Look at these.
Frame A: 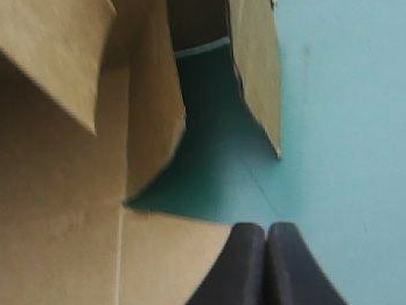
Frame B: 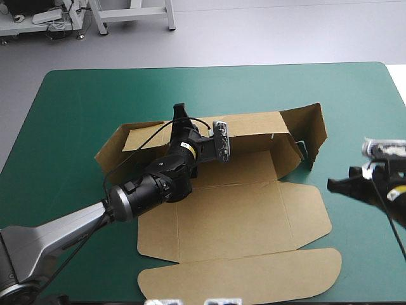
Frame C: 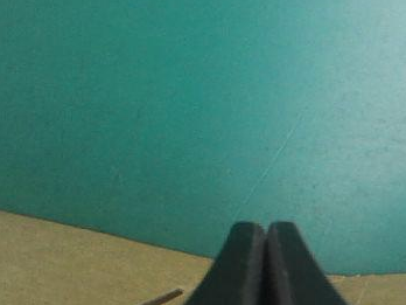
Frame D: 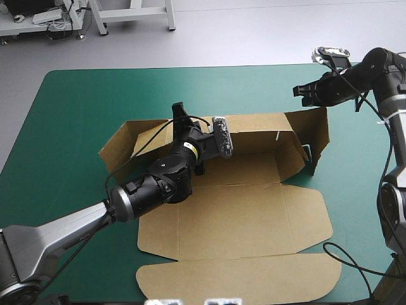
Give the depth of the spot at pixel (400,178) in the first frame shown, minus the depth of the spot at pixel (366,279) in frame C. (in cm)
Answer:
6.0 cm.
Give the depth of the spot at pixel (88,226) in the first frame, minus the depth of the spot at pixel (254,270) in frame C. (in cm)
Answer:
25.6 cm.
